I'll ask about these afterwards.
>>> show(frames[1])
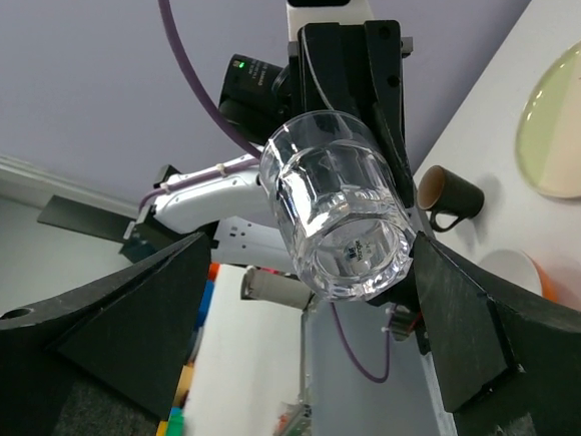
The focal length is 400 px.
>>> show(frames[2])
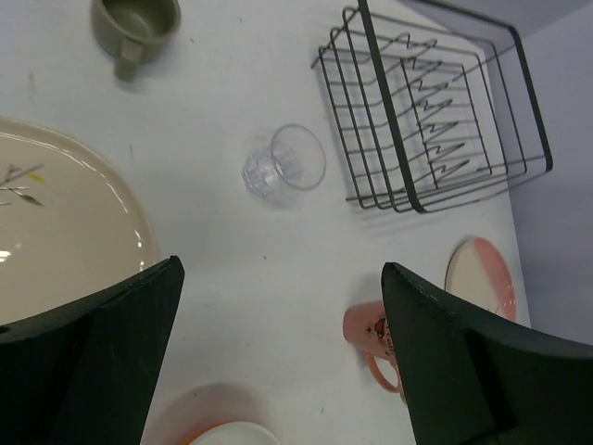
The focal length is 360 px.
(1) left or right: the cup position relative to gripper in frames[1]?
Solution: right
